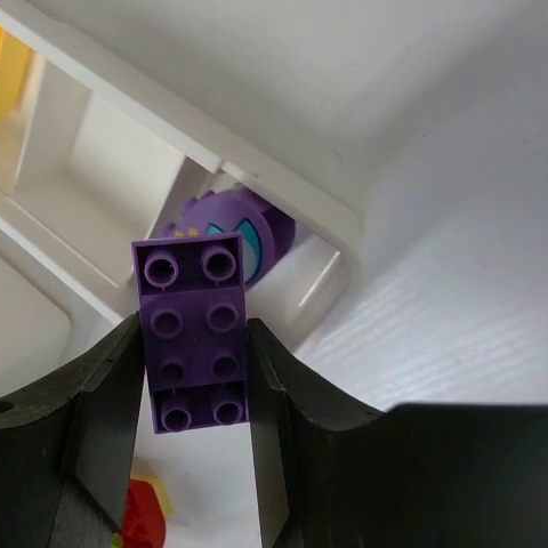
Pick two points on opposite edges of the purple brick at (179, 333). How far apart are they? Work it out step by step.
Actual span ≈ 3.1 cm
Endpoints: (142, 337), (245, 328)
Apparent span = √((245 − 142)² + (337 − 328)²) = 103 px
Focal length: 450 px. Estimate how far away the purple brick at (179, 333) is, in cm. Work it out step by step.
Distance = focal length × actual span ÷ apparent span = 450 × 3.1 ÷ 103 = 13.5 cm
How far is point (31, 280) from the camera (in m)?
0.33
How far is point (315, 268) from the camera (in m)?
0.23
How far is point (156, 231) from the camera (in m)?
0.22
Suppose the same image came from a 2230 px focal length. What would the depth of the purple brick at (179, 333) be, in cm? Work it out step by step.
Distance = focal length × actual span ÷ apparent span = 2230 × 3.1 ÷ 103 = 67.1 cm
